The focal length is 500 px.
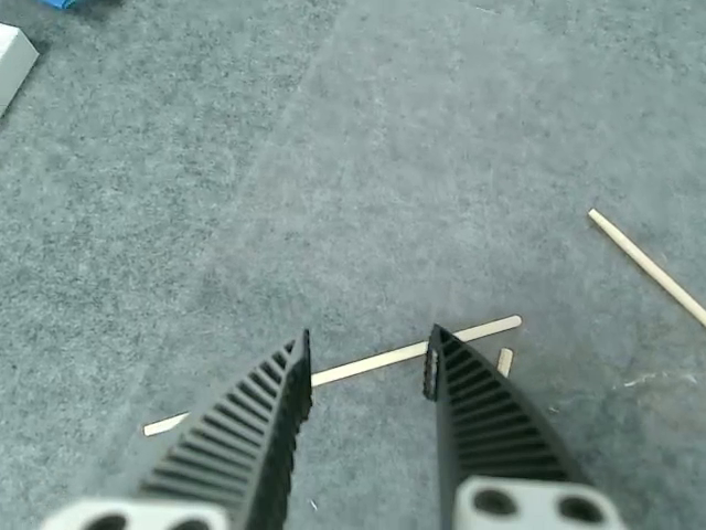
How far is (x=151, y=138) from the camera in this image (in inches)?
11.69

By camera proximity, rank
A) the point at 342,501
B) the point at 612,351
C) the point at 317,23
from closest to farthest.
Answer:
the point at 342,501
the point at 612,351
the point at 317,23

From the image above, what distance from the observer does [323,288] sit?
0.875 feet

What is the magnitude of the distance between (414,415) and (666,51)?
0.925 feet

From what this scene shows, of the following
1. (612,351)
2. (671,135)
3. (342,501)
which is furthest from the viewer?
(671,135)

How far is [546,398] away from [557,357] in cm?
2.2

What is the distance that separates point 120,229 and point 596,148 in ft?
0.910

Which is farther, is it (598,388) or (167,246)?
(167,246)

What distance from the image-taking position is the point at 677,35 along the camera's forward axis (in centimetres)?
32.4

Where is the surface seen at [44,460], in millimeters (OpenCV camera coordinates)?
(-147, 93, 238)

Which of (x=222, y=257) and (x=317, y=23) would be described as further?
(x=317, y=23)

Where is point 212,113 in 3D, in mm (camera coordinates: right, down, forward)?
(-84, -93, 304)

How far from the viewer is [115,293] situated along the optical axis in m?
0.266

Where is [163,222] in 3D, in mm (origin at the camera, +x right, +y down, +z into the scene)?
(-105, -24, 279)

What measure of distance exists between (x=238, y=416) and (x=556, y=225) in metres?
0.235

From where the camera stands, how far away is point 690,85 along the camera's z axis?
0.311 m

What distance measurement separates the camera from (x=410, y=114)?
0.303 metres

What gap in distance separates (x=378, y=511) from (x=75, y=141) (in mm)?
264

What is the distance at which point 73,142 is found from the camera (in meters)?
0.295

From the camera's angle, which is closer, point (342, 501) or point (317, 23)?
point (342, 501)

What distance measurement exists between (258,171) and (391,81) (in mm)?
101

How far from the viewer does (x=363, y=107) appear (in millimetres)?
305

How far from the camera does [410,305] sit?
0.264 meters
